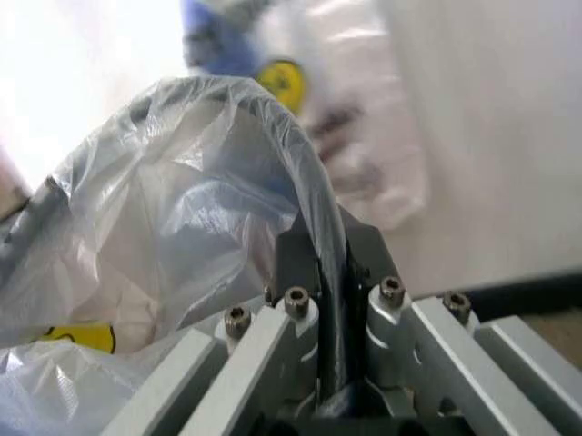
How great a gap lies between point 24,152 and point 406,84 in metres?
0.867

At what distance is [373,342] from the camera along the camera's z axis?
0.091m

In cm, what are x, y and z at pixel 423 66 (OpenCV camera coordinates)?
(15.3, -13.0, 33.1)

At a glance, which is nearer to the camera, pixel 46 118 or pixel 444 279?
pixel 444 279

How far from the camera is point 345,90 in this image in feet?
1.100

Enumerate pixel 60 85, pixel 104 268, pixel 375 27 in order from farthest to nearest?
pixel 60 85 > pixel 375 27 > pixel 104 268

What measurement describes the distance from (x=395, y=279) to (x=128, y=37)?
0.526 meters

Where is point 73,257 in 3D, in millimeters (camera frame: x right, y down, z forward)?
(-139, 18, 189)

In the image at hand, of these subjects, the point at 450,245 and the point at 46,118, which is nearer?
the point at 450,245

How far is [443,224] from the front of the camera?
1.308 feet

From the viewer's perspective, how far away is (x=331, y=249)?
10.7cm

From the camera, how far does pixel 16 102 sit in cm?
64.0

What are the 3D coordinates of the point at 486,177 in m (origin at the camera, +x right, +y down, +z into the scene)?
(0.241, -0.039, 0.355)

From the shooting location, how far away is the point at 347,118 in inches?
13.69

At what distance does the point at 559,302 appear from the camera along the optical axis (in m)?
0.377

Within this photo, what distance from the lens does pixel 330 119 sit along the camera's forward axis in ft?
1.185

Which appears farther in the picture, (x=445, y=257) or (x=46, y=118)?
(x=46, y=118)

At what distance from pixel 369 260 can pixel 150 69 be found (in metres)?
0.490

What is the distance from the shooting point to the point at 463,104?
1.090 ft

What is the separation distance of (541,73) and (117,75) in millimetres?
596

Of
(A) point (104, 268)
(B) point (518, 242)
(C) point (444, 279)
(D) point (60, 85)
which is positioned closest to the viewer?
(A) point (104, 268)

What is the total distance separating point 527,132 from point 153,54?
512 millimetres

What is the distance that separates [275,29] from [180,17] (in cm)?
12.7
